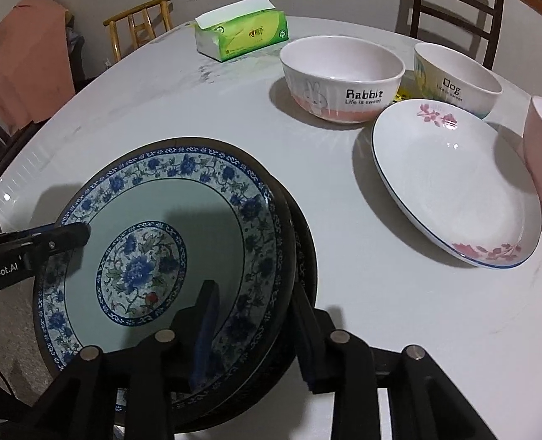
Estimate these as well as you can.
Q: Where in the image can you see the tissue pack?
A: (241,33)
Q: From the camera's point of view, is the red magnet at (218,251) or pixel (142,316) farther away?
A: I can't tell, because I don't see any red magnet.
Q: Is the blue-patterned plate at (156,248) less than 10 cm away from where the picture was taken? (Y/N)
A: N.
